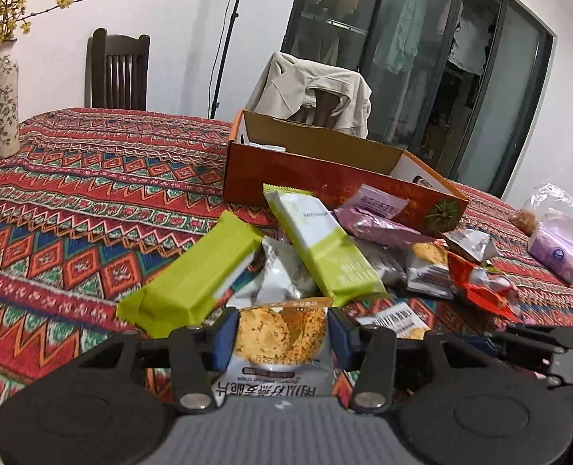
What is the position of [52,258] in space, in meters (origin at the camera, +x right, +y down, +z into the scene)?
(-0.188, 0.019, 0.184)

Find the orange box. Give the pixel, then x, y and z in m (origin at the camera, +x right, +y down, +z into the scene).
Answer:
[338,171], at (0.056, -0.066, 0.314)

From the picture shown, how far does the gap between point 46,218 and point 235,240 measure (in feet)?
0.63

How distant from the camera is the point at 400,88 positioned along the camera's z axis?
2.28 m

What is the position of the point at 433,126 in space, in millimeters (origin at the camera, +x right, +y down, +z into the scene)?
(1938, -1416, 3427)

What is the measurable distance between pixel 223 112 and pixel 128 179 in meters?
1.63

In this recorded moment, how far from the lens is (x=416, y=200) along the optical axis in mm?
344

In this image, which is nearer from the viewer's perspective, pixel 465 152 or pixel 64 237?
pixel 64 237

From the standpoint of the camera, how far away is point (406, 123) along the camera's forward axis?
2357 millimetres

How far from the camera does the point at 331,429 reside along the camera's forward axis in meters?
0.05

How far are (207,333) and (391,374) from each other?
6.4 cm

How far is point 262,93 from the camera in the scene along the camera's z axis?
1.23 m

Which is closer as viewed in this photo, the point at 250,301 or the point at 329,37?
the point at 250,301

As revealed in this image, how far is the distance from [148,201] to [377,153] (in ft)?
1.37

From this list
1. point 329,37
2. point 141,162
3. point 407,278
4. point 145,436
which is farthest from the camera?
point 329,37

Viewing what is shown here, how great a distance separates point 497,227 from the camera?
20.91 inches

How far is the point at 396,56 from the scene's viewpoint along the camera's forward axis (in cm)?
213.0

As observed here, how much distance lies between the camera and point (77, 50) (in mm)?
540
